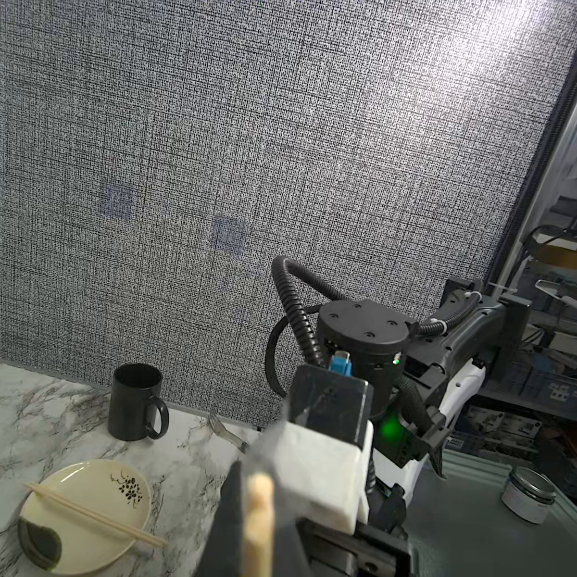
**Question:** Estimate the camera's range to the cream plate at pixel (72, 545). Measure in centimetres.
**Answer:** 36.8 centimetres.

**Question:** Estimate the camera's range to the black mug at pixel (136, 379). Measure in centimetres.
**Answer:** 56.3 centimetres.

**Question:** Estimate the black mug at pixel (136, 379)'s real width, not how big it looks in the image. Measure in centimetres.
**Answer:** Probably around 8.5 centimetres.

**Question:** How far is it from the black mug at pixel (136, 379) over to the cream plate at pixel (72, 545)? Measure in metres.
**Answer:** About 0.234 metres.

